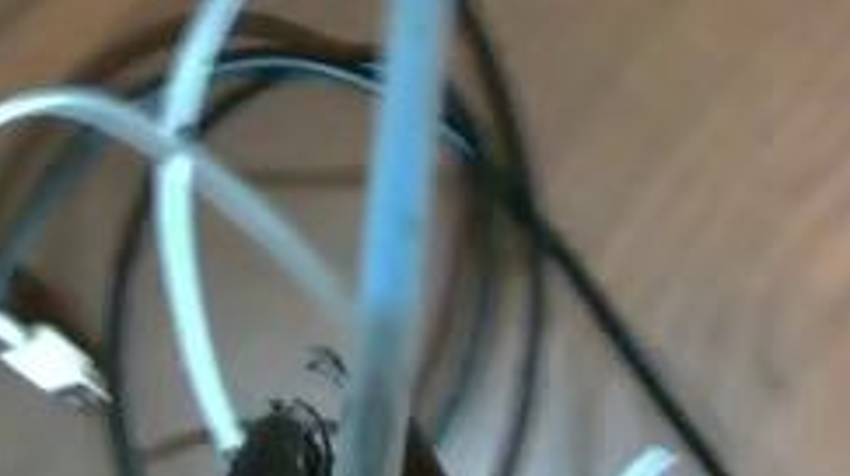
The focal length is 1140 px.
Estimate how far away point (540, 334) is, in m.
0.269
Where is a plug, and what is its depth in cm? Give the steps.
Location: (50, 355)
Endpoints: (24, 341), (103, 400)
Apparent span = √((103 - 24)² + (400 - 341)²) = 99 px
True span ≈ 2.2 cm
Depth = focal length × true span / apparent span = 1140 × 2.2 / 99 = 25.3 cm
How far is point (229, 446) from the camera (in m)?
0.257
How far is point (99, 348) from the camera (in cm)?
25.2
